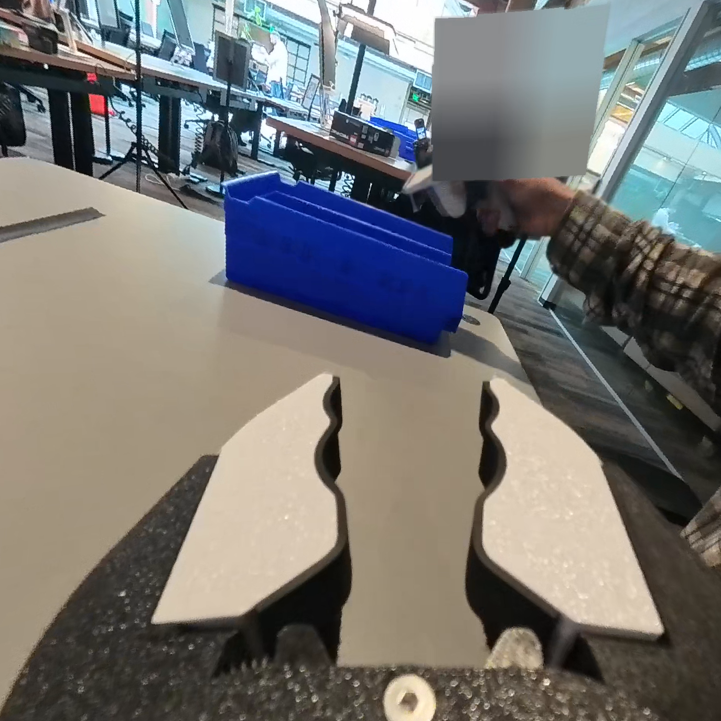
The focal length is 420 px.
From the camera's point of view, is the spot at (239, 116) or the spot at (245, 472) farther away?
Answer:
The spot at (239, 116).
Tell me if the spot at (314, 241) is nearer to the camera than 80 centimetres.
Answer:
Yes.
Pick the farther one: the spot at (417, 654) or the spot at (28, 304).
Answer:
The spot at (28, 304).
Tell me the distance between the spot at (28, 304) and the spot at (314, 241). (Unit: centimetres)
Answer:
25.9 centimetres.
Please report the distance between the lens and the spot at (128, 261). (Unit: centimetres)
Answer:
50.9 centimetres.
